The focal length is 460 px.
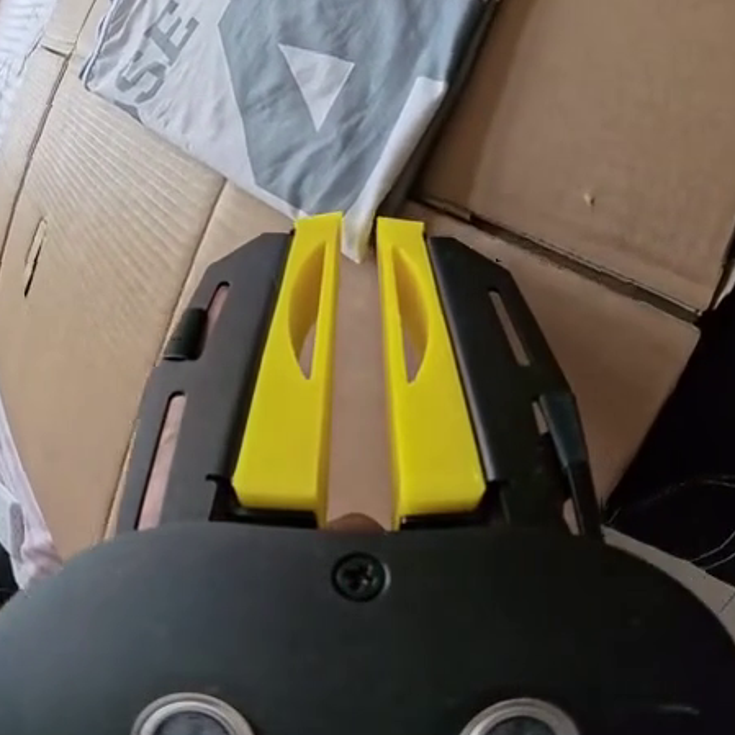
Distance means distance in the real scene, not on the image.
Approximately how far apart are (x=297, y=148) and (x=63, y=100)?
701 millimetres

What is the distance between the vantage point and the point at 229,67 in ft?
1.178

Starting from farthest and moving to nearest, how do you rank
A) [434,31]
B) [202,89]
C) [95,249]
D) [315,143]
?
[95,249] → [202,89] → [315,143] → [434,31]

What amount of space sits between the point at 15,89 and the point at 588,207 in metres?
1.676

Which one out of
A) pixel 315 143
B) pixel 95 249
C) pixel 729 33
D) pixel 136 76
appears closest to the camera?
pixel 729 33

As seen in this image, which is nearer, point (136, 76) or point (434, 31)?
point (434, 31)

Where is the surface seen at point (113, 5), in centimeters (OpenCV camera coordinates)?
(-39.4, -51.6, 47.9)

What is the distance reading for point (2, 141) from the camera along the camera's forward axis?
2.969ft

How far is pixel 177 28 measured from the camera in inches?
16.20

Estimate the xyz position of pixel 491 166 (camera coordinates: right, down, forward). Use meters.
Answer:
(0.080, -0.121, 0.262)

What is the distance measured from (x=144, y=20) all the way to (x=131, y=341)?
16.90 inches

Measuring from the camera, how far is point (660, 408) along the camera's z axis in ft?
0.766

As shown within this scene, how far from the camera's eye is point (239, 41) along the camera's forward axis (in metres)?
0.352

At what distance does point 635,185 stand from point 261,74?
0.316 metres

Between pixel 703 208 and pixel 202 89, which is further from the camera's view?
pixel 202 89

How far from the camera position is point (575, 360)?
10.04 inches

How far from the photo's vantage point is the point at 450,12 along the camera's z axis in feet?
0.787

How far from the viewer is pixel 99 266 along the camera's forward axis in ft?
1.707

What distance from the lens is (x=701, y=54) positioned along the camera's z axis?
7.26 inches

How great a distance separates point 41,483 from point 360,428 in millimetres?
667

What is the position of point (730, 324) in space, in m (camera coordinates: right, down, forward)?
(0.200, -0.008, 0.213)

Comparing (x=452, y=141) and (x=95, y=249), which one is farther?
(x=95, y=249)

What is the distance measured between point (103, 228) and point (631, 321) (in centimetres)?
57.7
